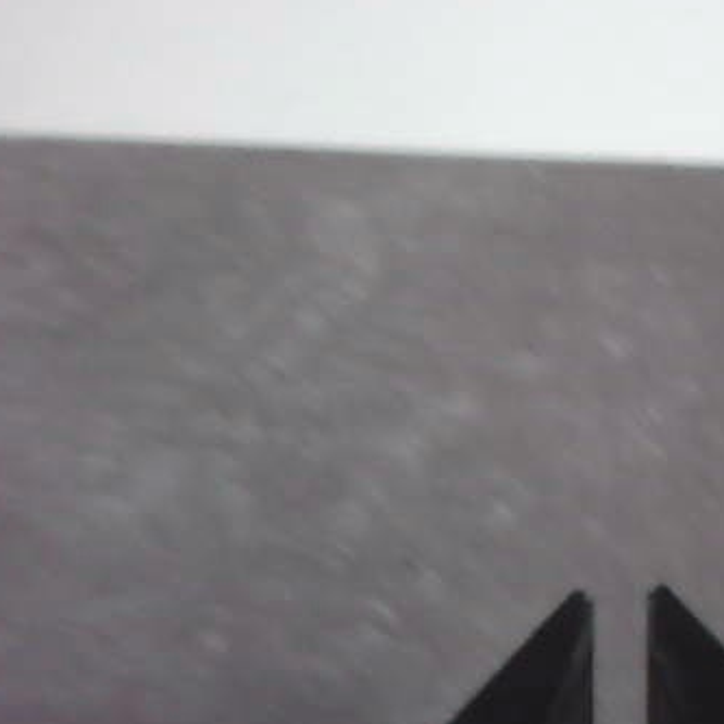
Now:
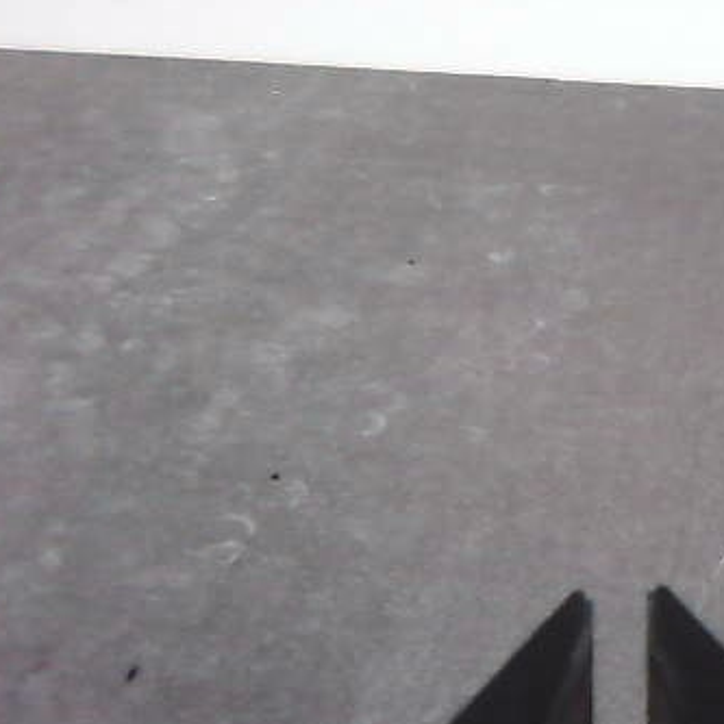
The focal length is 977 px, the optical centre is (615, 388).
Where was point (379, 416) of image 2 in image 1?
[504, 507]
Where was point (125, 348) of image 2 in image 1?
[278, 439]
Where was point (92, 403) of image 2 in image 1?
[250, 492]
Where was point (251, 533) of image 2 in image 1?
[388, 622]
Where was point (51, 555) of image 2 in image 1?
[215, 640]
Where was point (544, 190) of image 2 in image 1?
[659, 277]
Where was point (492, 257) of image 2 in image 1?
[611, 347]
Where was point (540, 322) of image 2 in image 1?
[653, 414]
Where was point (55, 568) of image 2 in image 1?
[219, 653]
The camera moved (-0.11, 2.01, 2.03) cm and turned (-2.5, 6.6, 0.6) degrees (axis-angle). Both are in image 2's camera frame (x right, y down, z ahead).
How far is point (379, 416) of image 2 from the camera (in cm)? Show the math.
In image 1: (504, 507)
Lens distortion: small
Corrected for the turn = (504, 507) rotated by (2.5, -6.6, -0.6) degrees = (390, 468)
Parallax in y = 468 - 416 = 52 px
Pixels from centre = 468 - 388 = 80 px
Depth = (focal length × move down - pixels from centre × move ahead) / parallax = (977 × 2.01 - 80 × 2.03) / 52 = (1963.77 - 162.4) / 52 = 1801.37 / 52 = 34.6 cm
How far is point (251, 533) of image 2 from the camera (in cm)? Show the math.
In image 1: (388, 622)
Lens distortion: small
Corrected for the turn = (388, 622) rotated by (2.5, -6.6, -0.6) degrees = (271, 587)
Parallax in y = 587 - 533 = 54 px
Pixels from centre = 587 - 388 = 199 px
Depth = (focal length × move down - pixels from centre × move ahead) / parallax = (977 × 2.01 - 199 × 2.03) / 54 = (1963.77 - 403.97) / 54 = 1559.8 / 54 = 28.9 cm
